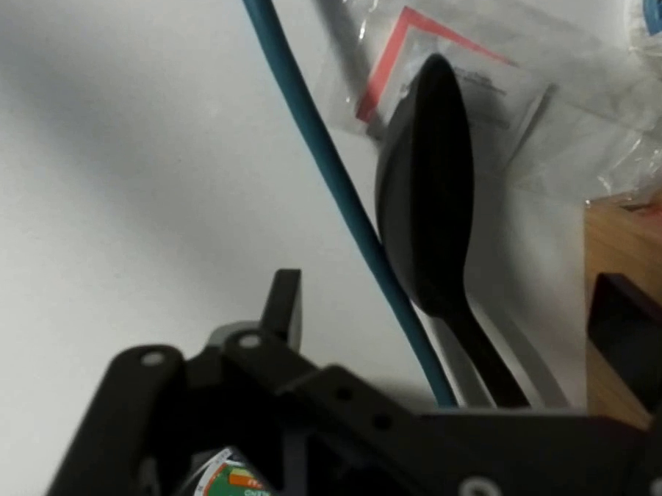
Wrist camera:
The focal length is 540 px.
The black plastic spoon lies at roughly 18.0 cm from the camera.
